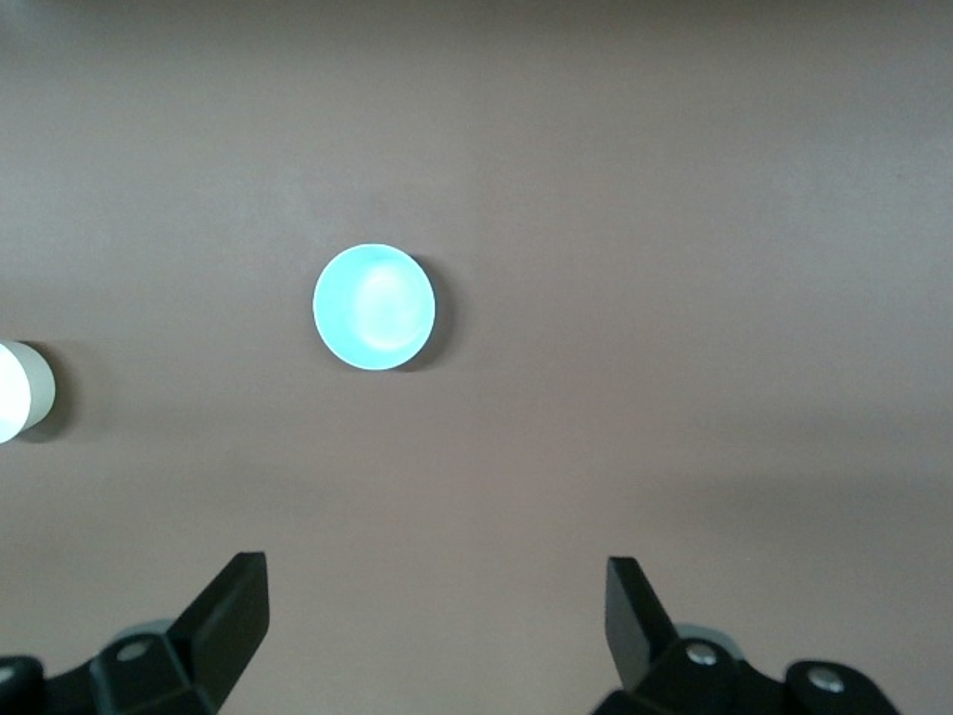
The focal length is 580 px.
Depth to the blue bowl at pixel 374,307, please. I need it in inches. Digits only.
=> 23.3
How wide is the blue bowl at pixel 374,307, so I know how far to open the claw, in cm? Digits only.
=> 12.1
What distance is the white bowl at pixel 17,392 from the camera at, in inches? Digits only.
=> 23.8
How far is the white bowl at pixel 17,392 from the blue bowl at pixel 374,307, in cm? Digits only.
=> 39.2
